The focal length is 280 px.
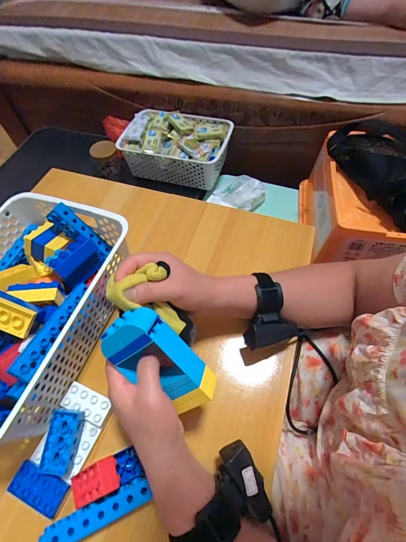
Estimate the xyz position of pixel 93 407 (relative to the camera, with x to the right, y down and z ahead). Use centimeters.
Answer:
(-14.1, 17.5, 35.6)

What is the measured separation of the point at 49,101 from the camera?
1.014m

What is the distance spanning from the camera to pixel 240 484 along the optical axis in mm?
282

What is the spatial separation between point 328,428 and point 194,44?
96.8cm

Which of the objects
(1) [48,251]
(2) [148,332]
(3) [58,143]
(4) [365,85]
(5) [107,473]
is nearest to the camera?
(2) [148,332]

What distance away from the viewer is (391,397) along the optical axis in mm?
266

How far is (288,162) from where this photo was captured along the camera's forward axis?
3.199ft

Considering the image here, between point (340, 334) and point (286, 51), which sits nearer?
point (340, 334)

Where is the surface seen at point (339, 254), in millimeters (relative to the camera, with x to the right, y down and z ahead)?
(298, -35, 602)

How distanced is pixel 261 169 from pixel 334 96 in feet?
1.038

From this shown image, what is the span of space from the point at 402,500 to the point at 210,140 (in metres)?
0.820

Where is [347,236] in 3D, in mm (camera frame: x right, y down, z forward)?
(295, -71, 563)

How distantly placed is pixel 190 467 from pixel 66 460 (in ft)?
0.505

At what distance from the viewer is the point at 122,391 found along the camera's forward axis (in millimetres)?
283

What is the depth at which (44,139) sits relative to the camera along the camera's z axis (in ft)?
3.463

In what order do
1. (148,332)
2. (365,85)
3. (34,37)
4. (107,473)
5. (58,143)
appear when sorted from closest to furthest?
(148,332), (107,473), (365,85), (34,37), (58,143)

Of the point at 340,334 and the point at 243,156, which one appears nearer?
the point at 340,334

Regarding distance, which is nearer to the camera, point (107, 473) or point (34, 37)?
point (107, 473)

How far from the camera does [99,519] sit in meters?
0.290

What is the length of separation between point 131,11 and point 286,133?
0.638 meters

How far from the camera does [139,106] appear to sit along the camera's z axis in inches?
35.94

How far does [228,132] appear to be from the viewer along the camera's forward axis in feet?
2.679

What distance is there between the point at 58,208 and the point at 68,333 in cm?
19.2
